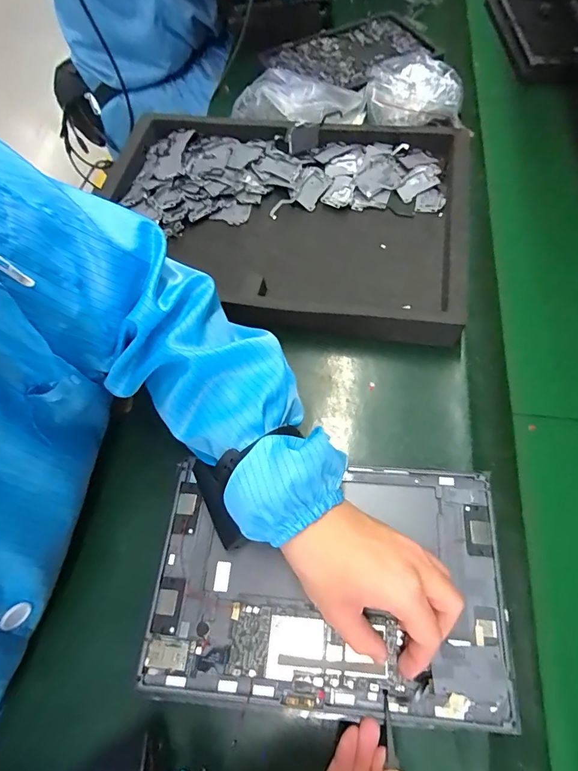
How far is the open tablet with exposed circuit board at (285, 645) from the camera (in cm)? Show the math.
Edges: (146, 624), (509, 621)
True span ≈ 27.3 cm
Span in pixels = sqrt((509 - 146)^2 + (624 - 621)^2) = 363 px
Focal length ≈ 400 px
Depth = focal length * true span / span in pixels = 400 * 27.3 / 363 = 30.1 cm
